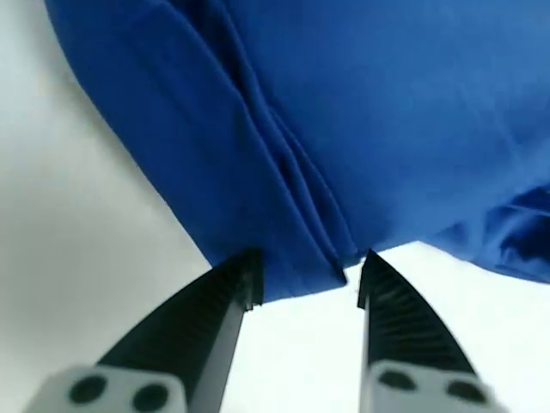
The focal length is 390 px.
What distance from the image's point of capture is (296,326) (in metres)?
0.152

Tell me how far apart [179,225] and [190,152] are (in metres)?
0.028

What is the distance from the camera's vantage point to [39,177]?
0.451 ft

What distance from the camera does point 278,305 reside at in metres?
0.150

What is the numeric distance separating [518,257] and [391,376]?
0.315 feet

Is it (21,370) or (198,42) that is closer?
(198,42)

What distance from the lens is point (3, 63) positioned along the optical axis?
0.130 m

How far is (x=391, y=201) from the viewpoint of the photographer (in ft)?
0.453

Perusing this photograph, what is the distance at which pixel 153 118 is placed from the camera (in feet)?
0.429

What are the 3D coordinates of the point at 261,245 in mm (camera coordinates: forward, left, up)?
(141, 8, -14)

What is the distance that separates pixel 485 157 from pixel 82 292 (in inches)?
6.09

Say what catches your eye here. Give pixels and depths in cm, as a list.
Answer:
- blue shirt (344, 113): 13.3 cm

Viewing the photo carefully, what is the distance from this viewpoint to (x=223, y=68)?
127 mm

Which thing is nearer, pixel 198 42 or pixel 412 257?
pixel 198 42

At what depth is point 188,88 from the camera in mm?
127

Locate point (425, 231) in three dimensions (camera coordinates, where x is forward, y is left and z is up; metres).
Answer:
(0.142, -0.052, -0.009)

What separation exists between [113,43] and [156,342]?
9.3 cm
